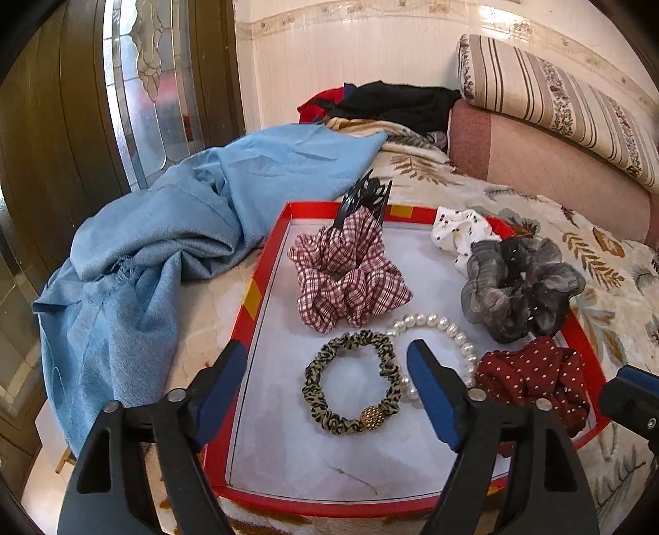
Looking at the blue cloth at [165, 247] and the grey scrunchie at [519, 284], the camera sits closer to the grey scrunchie.
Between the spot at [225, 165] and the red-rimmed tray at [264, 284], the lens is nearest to the red-rimmed tray at [264, 284].
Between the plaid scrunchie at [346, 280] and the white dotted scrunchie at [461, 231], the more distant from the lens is the white dotted scrunchie.
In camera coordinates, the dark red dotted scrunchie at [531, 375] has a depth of 4.0 inches.
